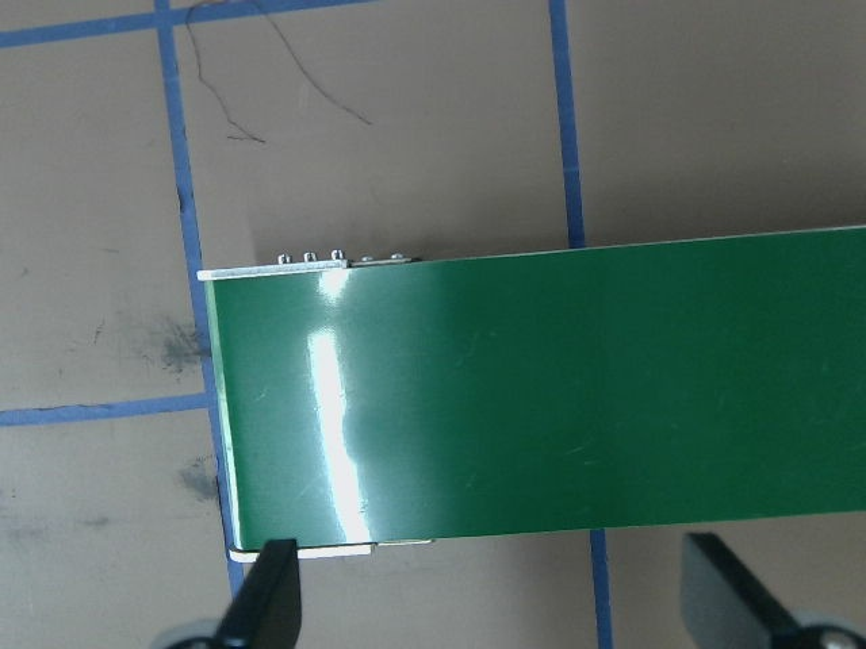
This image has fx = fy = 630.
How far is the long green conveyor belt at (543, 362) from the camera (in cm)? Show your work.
Real size ~ 14.7 cm
Edge pixels: (535, 255), (556, 529)
Size in the image = sqrt((556 - 535)**2 + (529 - 255)**2) = 275 px
Distance = focal length * real size / size in the image = 630 * 14.7 / 275 = 33.7 cm
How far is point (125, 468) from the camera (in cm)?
41.4
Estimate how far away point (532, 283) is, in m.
0.327
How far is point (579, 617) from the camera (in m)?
0.412
